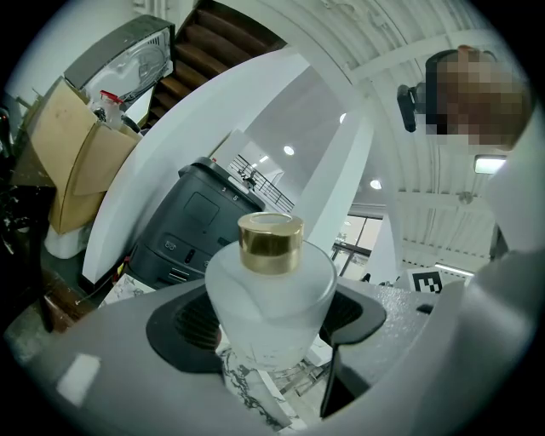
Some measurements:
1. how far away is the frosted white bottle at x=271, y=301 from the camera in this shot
Roughly 6.3 cm
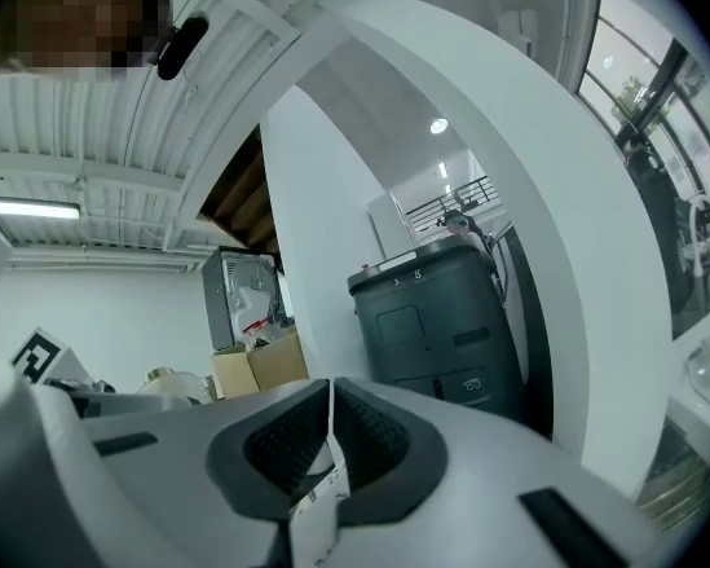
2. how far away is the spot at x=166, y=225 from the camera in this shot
Roughly 191.2 cm
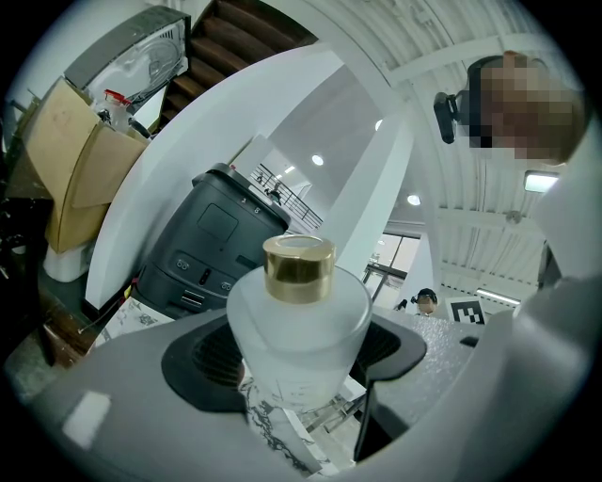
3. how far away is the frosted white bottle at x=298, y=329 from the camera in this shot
Roughly 6.4 cm
